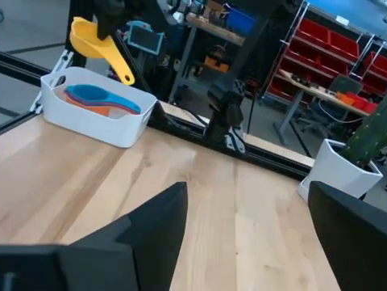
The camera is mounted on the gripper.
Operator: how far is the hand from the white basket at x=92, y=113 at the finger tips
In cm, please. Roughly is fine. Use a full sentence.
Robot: The Euclidean distance from the gripper fingertips to the white basket at x=92, y=113 is 44cm.
